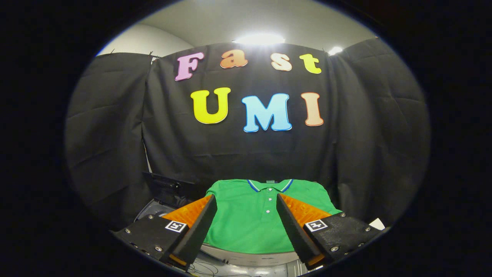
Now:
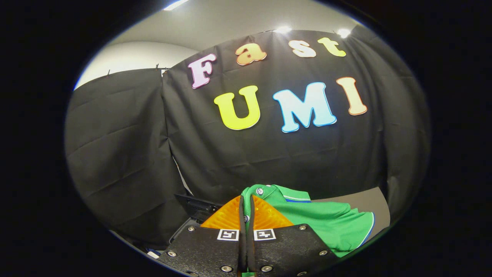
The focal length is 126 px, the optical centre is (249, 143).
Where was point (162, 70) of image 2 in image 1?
[153, 57]
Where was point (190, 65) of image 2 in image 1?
[179, 59]
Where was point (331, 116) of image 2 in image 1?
[287, 124]
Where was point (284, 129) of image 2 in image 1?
[245, 129]
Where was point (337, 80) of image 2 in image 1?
[302, 94]
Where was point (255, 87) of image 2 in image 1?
[229, 89]
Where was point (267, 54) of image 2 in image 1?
[248, 62]
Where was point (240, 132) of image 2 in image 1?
[207, 126]
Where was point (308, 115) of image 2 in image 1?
[267, 120]
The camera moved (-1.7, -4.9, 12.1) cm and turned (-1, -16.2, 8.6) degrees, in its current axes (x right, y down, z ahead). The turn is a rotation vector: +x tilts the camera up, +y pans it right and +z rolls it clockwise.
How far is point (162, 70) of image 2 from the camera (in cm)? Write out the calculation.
Same point in image 1: (153, 57)
Lens distortion: too large to triangulate
Estimated depth ≈ 88.8 cm
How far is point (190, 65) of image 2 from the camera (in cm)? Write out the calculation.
Same point in image 1: (179, 59)
Lens distortion: too large to triangulate
Estimated depth ≈ 83.2 cm
